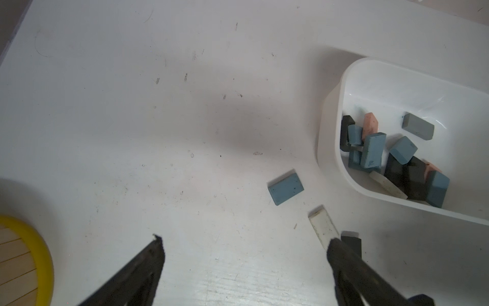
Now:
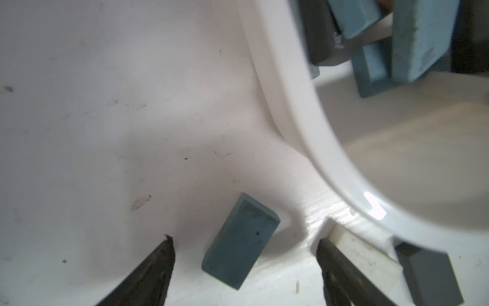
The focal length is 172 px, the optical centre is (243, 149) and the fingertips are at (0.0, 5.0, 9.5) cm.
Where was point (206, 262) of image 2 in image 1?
[271, 186]
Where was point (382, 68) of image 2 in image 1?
[358, 160]
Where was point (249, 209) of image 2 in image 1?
[296, 177]
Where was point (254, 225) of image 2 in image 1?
[295, 184]
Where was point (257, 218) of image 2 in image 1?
[297, 183]
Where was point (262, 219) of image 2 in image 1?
[298, 184]
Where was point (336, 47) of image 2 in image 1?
[346, 144]
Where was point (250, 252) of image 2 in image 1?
[288, 193]
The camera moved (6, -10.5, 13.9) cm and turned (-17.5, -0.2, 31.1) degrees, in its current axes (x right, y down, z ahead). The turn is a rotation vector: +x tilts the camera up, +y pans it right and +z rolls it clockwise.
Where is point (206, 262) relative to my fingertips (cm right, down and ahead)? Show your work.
Same point in image 1: (271, 186)
Lens distortion: small
Corrected for the turn = (271, 186) rotated by (17.5, 0.2, -31.1) degrees = (273, 116)
Shift in y = 116 - 262 = -146 px
Pixels from centre = 116 - 149 = -33 px
Depth = (focal length * move down - pixels from centre * move ahead) / shift = (172 * (-10.5) - (-33) * 13.9) / (-146) = (-1806 - (-458.7)) / (-146) = -1347.3 / (-146) = 9.2 cm
Right of the camera ~ -2.0 cm
Down from the camera ~ 5.7 cm
Offset = (right, down, depth) - fingertips = (-2.0, 5.7, 9.2) - (0.0, 5.0, 9.5) = (-2.0, 0.7, -0.3) cm
Is that point where the fingertips would close? maybe
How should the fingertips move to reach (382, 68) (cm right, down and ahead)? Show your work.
Same point in image 1: (358, 160)
Lens distortion: small
Corrected for the turn = (358, 160) rotated by (17.5, 0.2, -31.1) degrees = (342, 41)
Shift in x = 342 - 382 = -40 px
Pixels from centre = 342 - 243 = 99 px
Depth = (focal length * move right - pixels from centre * move ahead) / shift = (172 * 6 - 99 * 13.9) / (-40) = (1032 - 1376.1) / (-40) = -344.1 / (-40) = 8.6 cm
Right of the camera ~ 7.0 cm
Down from the camera ~ -3.8 cm
Offset = (right, down, depth) - fingertips = (7.0, -3.8, 8.6) - (0.0, 5.0, 9.5) = (7.0, -8.8, -0.9) cm
Is that point where the fingertips would close? no
